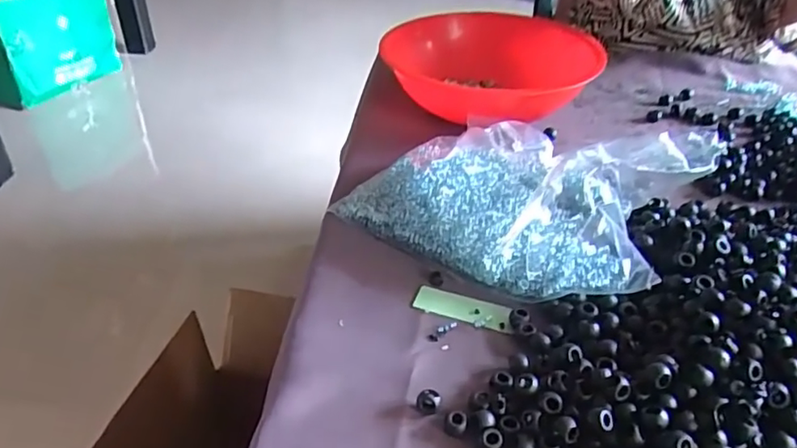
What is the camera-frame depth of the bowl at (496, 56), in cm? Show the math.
Edges: (384, 63), (607, 54)
True span across the line of sight ~ 26.1 cm
Span in pixels = sqrt((607 - 384)**2 + (63 - 54)**2) = 223 px
Focal length ~ 600 px
Depth = focal length * true span / span in pixels = 600 * 26.1 / 223 = 70.2 cm
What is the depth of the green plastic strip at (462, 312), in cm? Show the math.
Edges: (414, 297), (509, 322)
True span across the line of sight ~ 7.6 cm
Span in pixels = sqrt((509 - 414)**2 + (322 - 297)**2) = 98 px
Depth = focal length * true span / span in pixels = 600 * 7.6 / 98 = 46.5 cm
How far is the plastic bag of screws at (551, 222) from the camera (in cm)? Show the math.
Edges: (330, 212), (723, 145)
True span across the line of sight ~ 35.1 cm
Span in pixels = sqrt((723 - 330)**2 + (212 - 145)**2) = 399 px
Depth = focal length * true span / span in pixels = 600 * 35.1 / 399 = 52.8 cm
